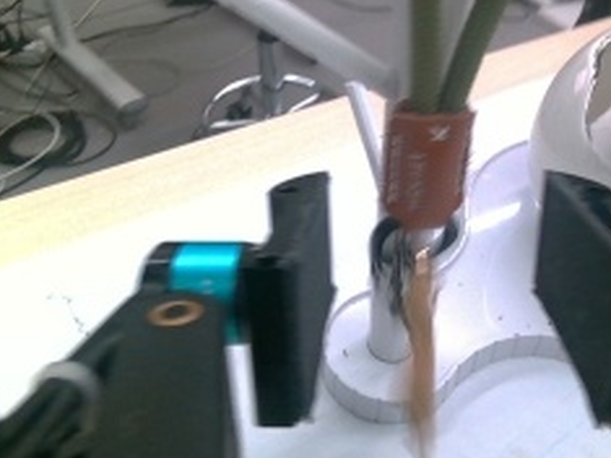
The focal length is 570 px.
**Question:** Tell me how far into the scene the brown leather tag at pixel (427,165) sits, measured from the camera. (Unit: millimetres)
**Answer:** 146 millimetres.

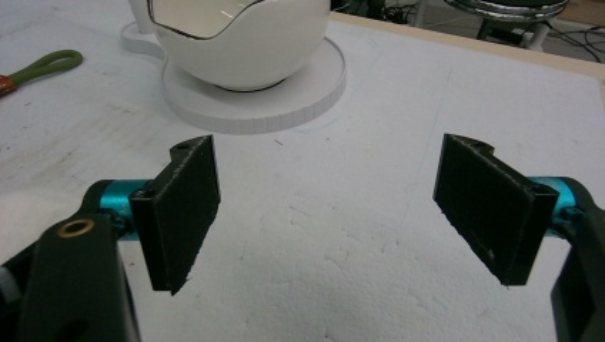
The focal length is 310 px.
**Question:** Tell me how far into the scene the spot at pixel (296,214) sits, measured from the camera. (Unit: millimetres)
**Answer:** 189 millimetres.

